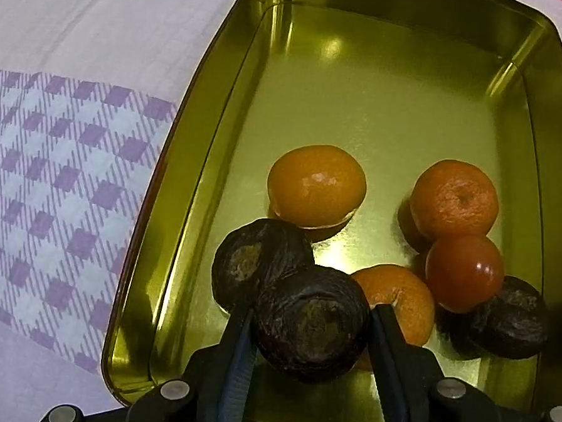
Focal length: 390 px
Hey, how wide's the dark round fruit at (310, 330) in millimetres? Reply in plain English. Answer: Measured across, the dark round fruit at (310, 330) comes to 33 millimeters.
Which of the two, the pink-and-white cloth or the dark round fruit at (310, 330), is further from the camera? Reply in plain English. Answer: Depth comparison of the pink-and-white cloth and the dark round fruit at (310, 330): the farther is the pink-and-white cloth.
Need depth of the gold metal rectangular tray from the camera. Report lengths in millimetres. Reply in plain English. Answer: The camera is separated from the gold metal rectangular tray by 207 millimeters.
